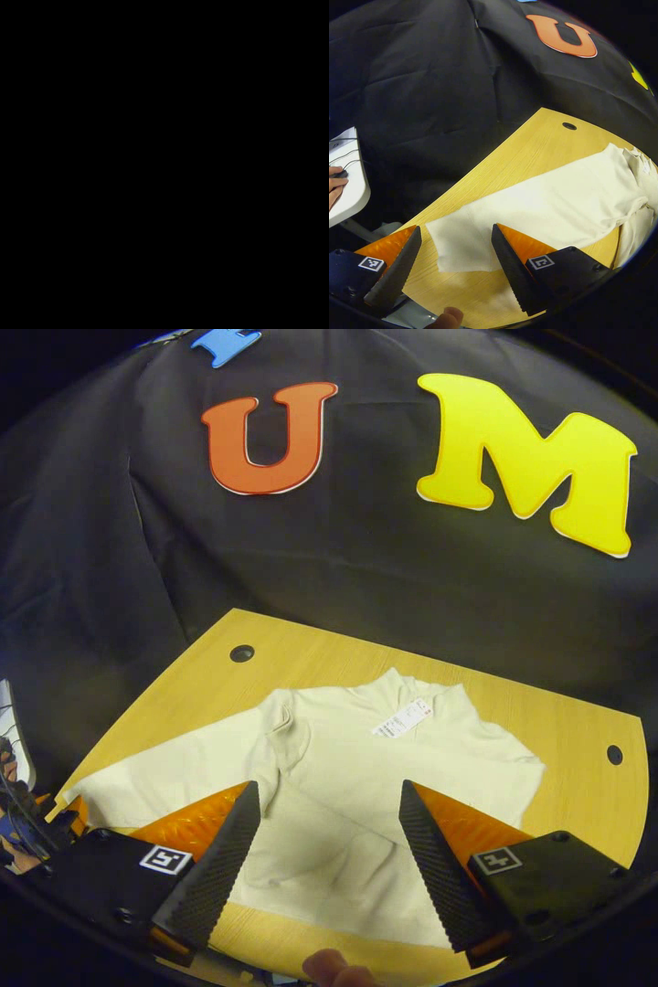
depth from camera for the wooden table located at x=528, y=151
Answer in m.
About 0.35 m.
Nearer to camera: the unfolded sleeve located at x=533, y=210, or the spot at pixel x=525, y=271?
It's the spot at pixel x=525, y=271.
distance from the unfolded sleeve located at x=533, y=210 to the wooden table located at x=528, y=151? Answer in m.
About 0.18 m apart.
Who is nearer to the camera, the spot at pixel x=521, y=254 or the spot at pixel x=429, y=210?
That's the spot at pixel x=521, y=254.
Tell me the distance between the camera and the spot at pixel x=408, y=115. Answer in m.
0.55 m.
